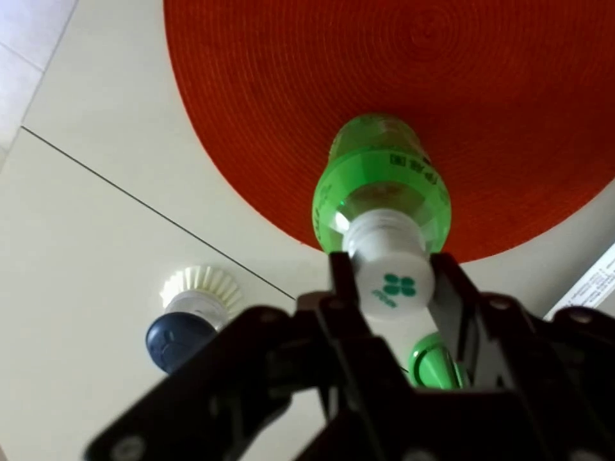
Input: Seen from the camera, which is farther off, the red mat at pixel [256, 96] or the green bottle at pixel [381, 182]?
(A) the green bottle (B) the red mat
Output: B
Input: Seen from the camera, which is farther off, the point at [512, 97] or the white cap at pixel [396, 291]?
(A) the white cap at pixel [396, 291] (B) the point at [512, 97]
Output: B
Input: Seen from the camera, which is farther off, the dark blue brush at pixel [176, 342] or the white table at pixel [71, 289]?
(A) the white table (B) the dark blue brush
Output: A
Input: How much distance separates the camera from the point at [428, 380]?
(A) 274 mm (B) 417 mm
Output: B
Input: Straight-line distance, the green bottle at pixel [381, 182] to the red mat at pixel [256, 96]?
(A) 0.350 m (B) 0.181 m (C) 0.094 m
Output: B
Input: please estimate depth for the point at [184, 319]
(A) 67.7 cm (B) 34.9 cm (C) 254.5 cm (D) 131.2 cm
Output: B
